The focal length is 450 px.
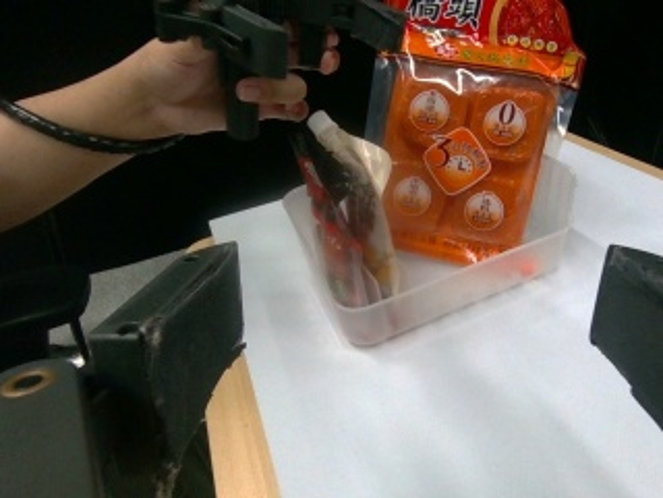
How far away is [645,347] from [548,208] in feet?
1.179

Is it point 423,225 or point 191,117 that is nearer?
point 191,117

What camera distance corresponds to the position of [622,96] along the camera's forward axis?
141.7 cm

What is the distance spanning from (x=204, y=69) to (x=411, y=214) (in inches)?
8.50

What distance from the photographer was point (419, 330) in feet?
1.225

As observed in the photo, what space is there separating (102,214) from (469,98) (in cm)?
141.6

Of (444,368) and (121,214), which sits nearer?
(444,368)

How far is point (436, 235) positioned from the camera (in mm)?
430

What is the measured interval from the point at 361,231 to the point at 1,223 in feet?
1.008

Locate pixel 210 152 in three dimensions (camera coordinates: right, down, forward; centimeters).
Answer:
(-39.7, -32.0, 153.5)

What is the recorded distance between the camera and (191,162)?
1.529m

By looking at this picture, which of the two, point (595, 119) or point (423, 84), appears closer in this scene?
point (423, 84)

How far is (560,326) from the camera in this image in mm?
348

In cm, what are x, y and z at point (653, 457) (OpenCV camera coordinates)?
(19.3, 12.5, 25.2)

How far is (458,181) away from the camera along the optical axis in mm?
405

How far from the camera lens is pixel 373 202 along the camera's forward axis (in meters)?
0.313

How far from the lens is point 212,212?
5.396ft
